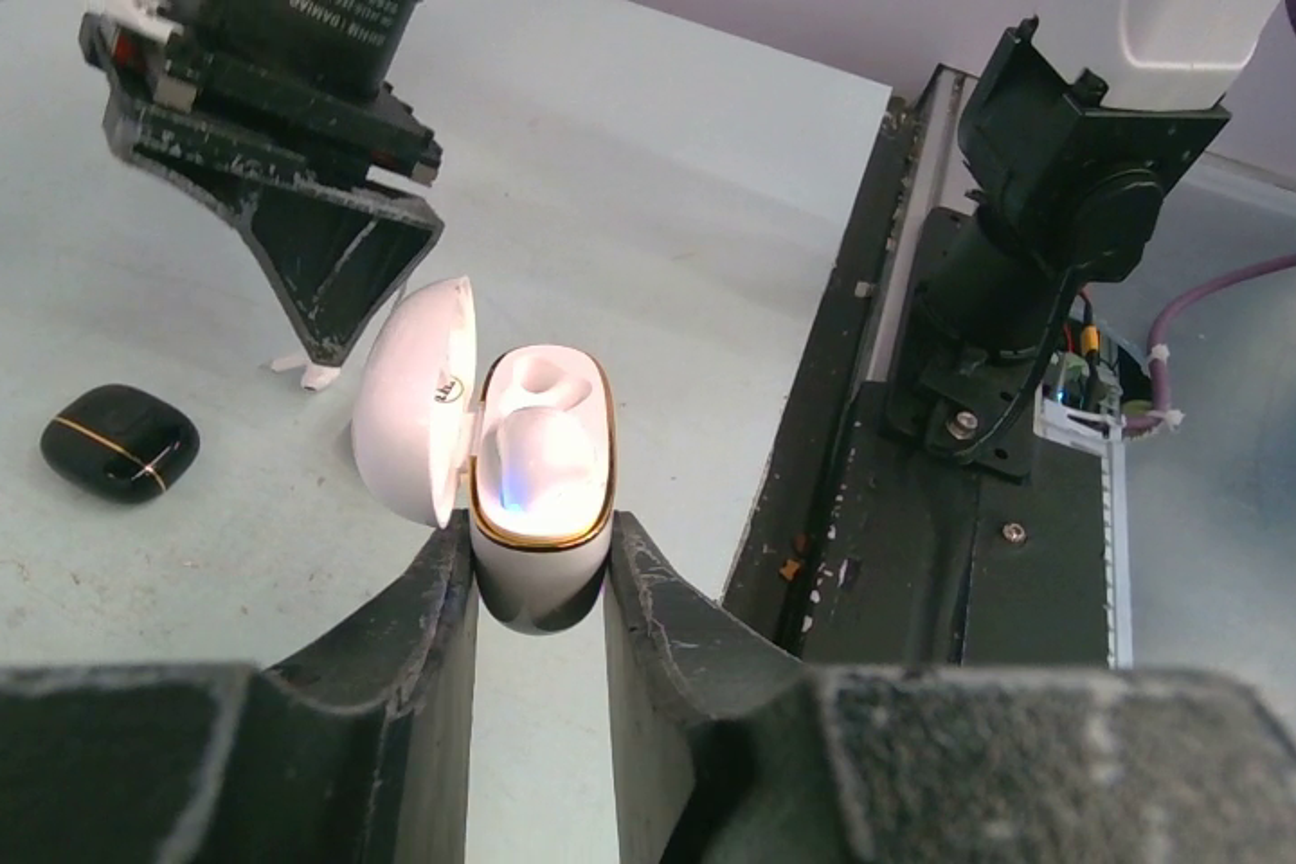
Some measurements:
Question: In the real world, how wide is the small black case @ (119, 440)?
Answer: 5.1 cm

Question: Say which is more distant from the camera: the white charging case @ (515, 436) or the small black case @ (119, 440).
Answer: the small black case

